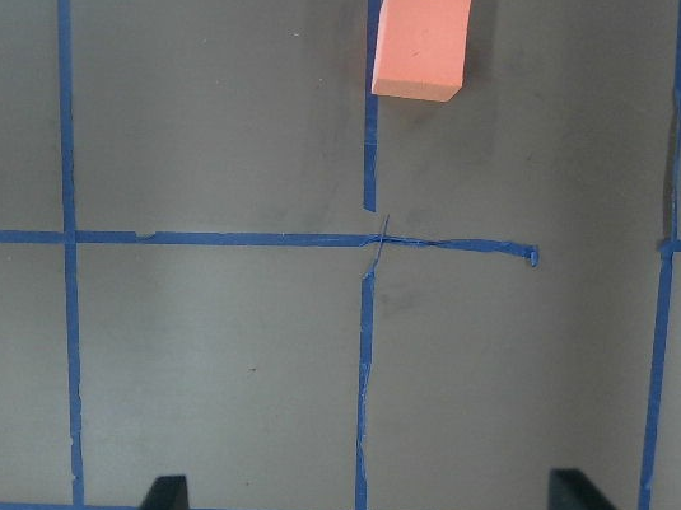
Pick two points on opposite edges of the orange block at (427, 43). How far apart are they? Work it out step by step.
Actual size ~ 6.0 cm
Opposite edges: (377, 38), (465, 48)
Size in pixels = sqrt((465 - 377)**2 + (48 - 38)**2) = 89 px
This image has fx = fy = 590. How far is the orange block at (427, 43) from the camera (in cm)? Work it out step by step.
Depth = focal length * actual size / size in pixels = 590 * 6.0 / 89 = 39.8 cm
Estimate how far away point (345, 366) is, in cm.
49.2
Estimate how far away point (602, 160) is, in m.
0.464
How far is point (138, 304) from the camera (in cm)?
49.1
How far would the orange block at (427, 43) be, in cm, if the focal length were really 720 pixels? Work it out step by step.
Depth = focal length * actual size / size in pixels = 720 * 6.0 / 89 = 48.5 cm
